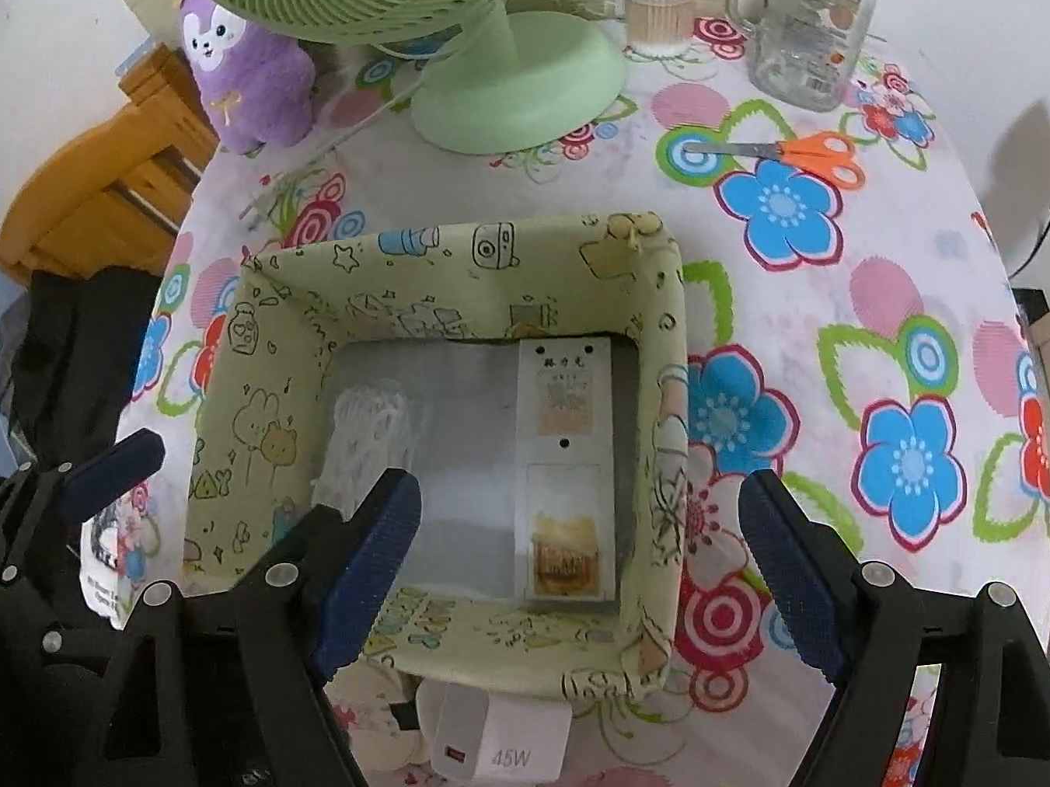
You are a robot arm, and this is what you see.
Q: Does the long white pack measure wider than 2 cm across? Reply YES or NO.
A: YES
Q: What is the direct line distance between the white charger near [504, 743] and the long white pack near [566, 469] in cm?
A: The distance is about 12.6 cm.
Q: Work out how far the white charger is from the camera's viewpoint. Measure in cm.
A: Close to 14.4 cm.
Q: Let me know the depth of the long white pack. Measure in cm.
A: Roughly 20.4 cm from the viewpoint.
